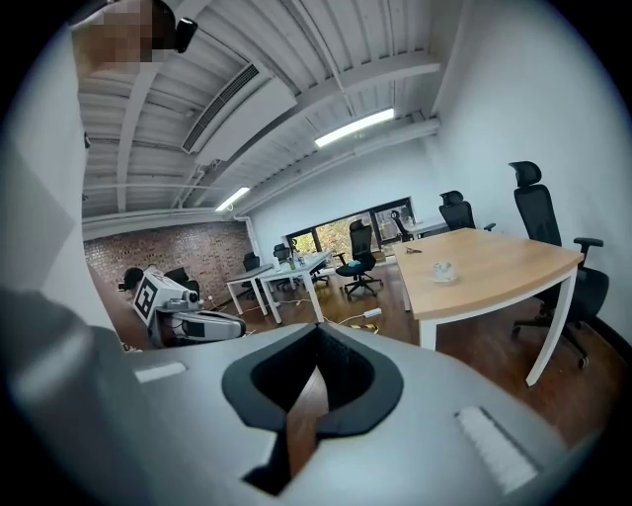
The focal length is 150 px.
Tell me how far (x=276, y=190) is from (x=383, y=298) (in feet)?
10.078

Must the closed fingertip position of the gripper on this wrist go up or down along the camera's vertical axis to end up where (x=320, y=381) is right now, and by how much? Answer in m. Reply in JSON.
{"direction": "down", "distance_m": 1.027}

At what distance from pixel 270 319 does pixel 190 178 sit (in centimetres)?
273.1

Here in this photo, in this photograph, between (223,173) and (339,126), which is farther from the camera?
(223,173)

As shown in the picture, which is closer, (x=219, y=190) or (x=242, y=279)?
(x=242, y=279)

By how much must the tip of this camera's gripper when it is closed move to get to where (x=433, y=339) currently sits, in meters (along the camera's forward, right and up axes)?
(0.276, 0.386, -0.239)

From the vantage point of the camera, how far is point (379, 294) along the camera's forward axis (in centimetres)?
199.9

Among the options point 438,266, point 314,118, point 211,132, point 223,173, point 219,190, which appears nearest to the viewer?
point 438,266

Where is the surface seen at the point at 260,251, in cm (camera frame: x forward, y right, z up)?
(473.4, -193.0, -0.4)

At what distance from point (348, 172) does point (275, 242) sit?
9.232 feet

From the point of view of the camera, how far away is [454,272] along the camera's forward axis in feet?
1.594

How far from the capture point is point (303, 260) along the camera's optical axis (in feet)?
5.776

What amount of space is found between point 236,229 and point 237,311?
258.8 centimetres

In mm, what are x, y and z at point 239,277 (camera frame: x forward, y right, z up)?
(2632, -1510, -491)

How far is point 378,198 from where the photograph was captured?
3104 millimetres

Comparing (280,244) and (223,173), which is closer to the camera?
(223,173)

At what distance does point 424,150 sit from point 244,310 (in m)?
5.064

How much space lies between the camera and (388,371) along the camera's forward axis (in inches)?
2.47

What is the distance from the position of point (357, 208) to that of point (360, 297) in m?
2.127

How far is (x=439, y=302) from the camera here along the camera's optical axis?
1.222 feet

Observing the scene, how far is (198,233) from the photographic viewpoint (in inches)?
130.36

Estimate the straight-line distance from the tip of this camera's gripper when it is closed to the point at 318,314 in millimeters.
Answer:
1811

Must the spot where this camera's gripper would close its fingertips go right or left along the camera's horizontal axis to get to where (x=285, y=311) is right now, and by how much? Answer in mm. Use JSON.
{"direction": "left", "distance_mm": 545}

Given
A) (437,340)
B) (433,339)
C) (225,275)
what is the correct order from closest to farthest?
(433,339), (437,340), (225,275)

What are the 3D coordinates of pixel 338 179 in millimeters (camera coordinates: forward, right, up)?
(3330, 459, 1707)

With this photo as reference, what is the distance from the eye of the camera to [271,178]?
12.045 ft

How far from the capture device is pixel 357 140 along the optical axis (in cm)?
235.4
